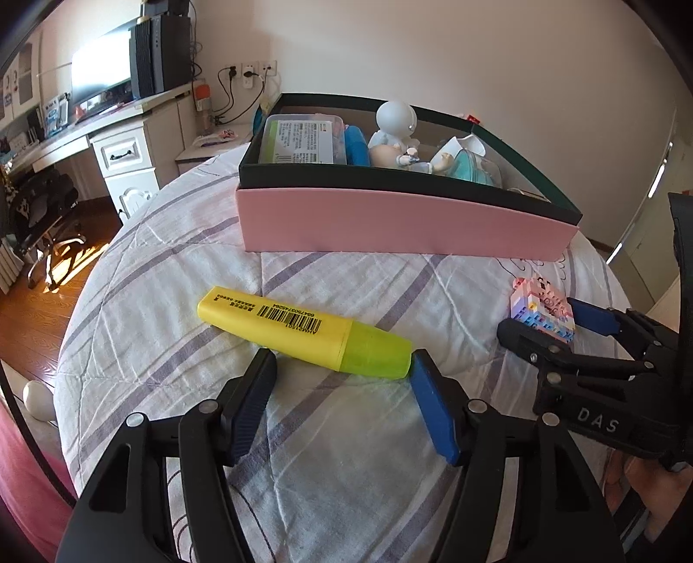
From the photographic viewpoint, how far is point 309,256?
6.37 inches

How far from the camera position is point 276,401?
4.05 inches

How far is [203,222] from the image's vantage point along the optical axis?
0.169 m

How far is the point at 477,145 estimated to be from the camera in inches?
8.75

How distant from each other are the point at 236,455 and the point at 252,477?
0.094ft

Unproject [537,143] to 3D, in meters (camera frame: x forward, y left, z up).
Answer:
(1.144, -1.231, 0.882)

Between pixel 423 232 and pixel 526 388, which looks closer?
pixel 526 388

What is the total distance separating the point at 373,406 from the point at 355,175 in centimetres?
11.2

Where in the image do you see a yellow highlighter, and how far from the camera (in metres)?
[299, 328], 0.108 metres

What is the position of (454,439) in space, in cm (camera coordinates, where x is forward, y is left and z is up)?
(6.3, -3.3, -4.5)

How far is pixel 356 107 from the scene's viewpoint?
0.286 m

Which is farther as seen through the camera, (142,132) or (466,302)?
(142,132)

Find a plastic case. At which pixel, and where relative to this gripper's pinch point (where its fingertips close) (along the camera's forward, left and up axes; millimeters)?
[304, 135], offset (32, 25, 138)

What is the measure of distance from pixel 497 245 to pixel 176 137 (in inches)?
45.83

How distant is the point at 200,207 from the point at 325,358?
0.157 metres

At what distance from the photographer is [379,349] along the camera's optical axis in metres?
0.106

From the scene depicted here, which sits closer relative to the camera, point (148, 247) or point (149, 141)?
point (148, 247)

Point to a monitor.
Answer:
(100, 69)

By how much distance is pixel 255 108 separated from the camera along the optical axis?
40.85 inches

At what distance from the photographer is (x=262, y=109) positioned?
2.992 feet

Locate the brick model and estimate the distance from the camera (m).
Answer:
(543,310), 0.128 m
